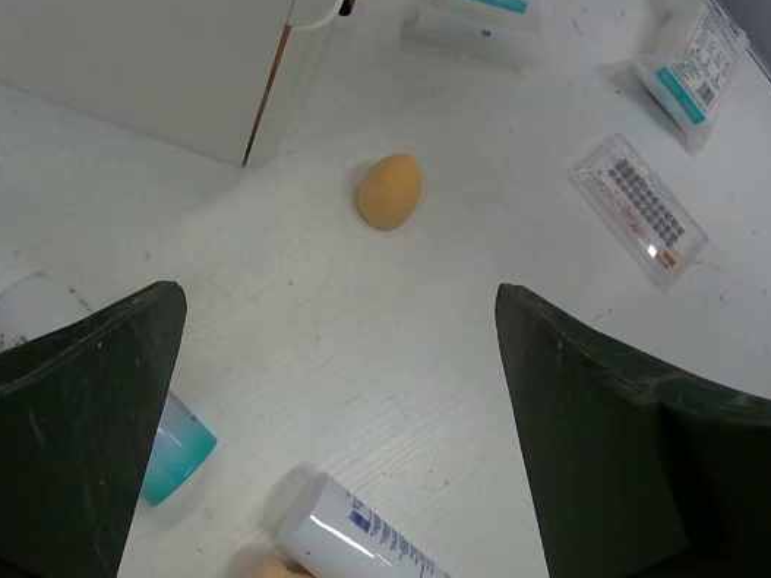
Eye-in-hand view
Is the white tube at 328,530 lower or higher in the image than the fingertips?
lower
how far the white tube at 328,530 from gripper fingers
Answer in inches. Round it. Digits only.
8
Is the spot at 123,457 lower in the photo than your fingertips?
yes
